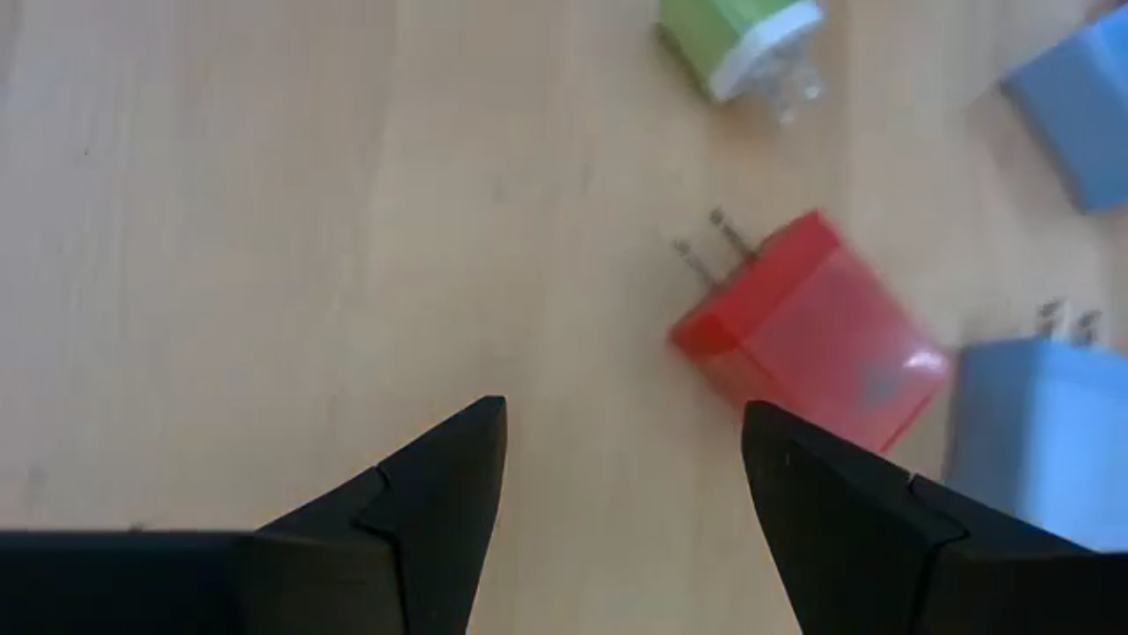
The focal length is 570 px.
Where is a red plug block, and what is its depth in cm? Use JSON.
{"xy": [801, 337], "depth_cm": 13.6}
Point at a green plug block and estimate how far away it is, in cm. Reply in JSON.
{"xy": [737, 37], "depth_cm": 15.0}
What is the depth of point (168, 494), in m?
0.14
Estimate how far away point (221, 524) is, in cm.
13.7
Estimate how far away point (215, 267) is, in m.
0.14
